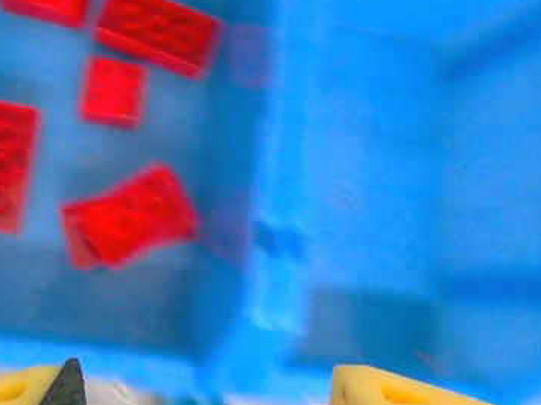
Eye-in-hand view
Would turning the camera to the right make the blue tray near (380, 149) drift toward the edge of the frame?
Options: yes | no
no
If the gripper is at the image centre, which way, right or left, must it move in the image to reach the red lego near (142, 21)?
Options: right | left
left
